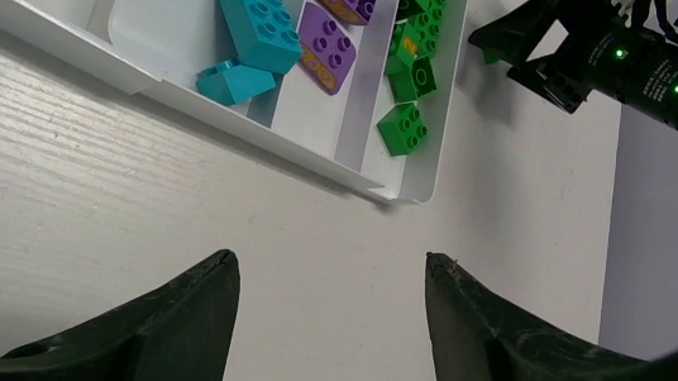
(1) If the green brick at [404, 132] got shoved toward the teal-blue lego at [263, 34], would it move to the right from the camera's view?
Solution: no
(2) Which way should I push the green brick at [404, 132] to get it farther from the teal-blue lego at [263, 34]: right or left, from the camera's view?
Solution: right
